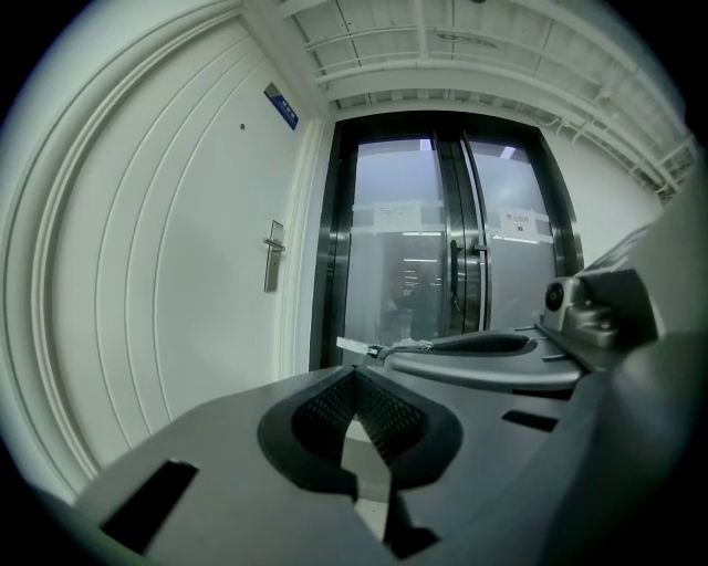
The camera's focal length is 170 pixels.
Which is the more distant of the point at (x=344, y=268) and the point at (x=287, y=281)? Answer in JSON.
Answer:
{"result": "point at (x=344, y=268)"}
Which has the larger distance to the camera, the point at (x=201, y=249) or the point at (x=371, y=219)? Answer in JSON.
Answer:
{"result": "point at (x=371, y=219)"}
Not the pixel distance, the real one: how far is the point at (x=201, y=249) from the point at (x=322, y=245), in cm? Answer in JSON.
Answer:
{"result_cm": 70.6}
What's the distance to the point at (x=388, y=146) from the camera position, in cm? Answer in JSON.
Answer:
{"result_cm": 112.7}
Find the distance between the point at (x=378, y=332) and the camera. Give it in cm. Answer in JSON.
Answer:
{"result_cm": 101.4}
